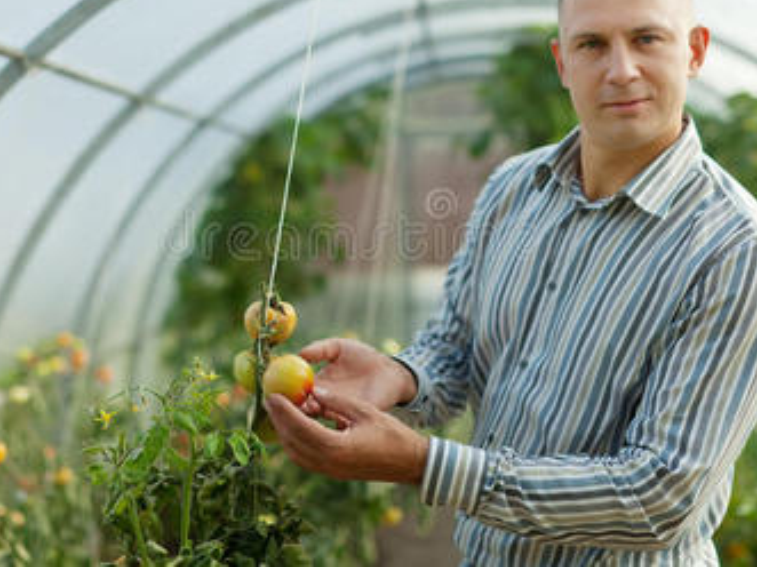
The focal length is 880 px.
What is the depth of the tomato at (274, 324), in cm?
152.4
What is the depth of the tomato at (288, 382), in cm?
137.0
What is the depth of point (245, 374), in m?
1.490
